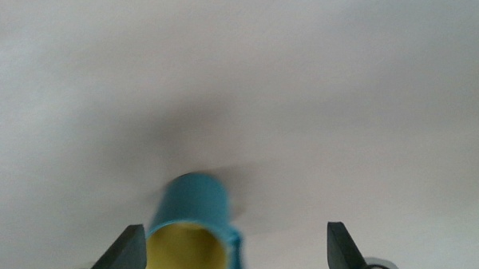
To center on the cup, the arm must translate left.
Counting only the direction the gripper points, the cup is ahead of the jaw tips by 162 mm.
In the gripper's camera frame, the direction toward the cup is down.
